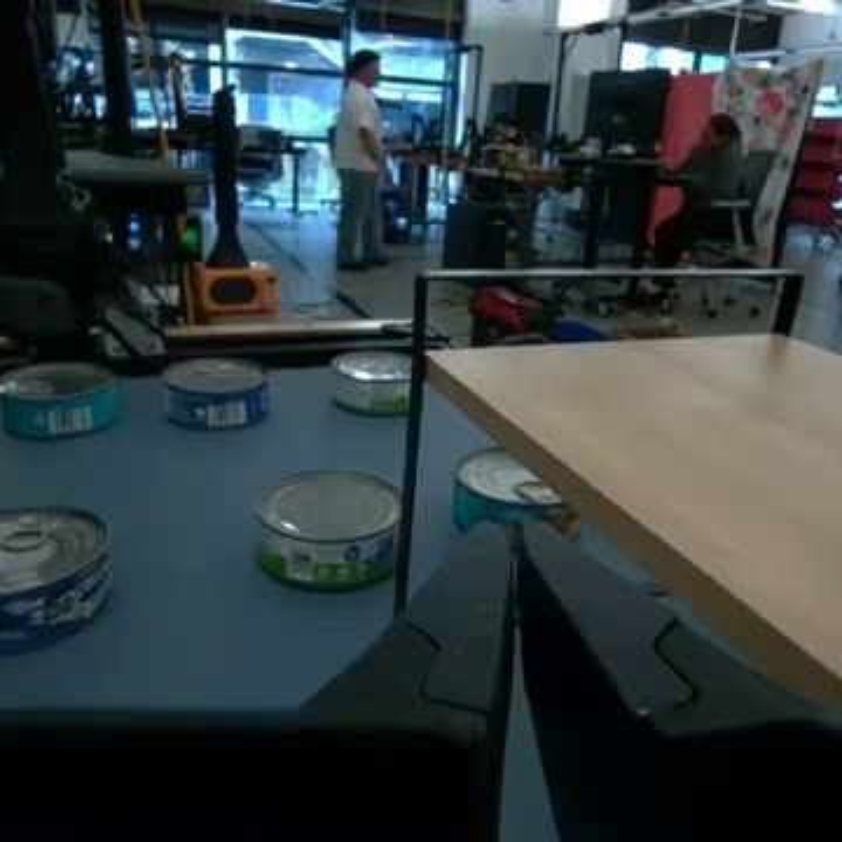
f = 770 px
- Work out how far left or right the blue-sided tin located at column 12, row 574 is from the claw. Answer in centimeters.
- 20.7 cm left.
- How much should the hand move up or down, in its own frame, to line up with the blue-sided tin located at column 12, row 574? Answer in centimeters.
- It's 13.2 cm down in the gripper's frame.
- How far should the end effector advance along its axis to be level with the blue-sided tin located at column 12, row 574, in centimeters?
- The blue-sided tin located at column 12, row 574: 20.9 cm.
